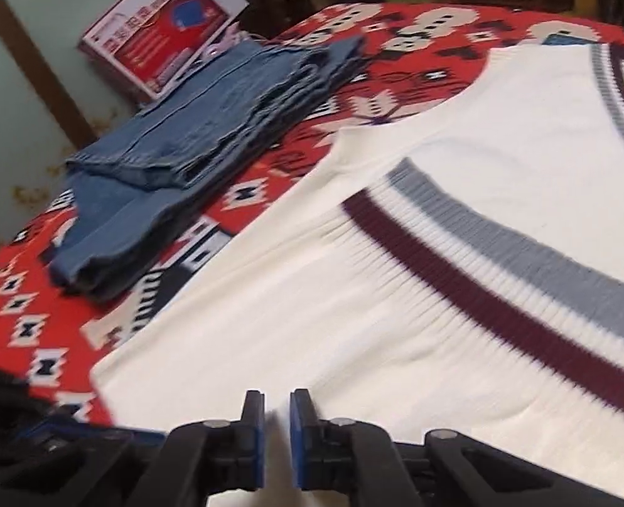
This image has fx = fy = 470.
How much further from the camera does the vest seen at (510, 265) appear to be than point (366, 450)?
A) 14.5 centimeters
B) 9.5 centimeters
C) 6.3 centimeters
B
Would you say point (305, 26) sits under 40 centimeters away from the camera?
A) Yes
B) No
B
How far from the camera would you say point (81, 181) is?
A) 11.0 centimeters
B) 20.3 centimeters
C) 37.7 centimeters
C
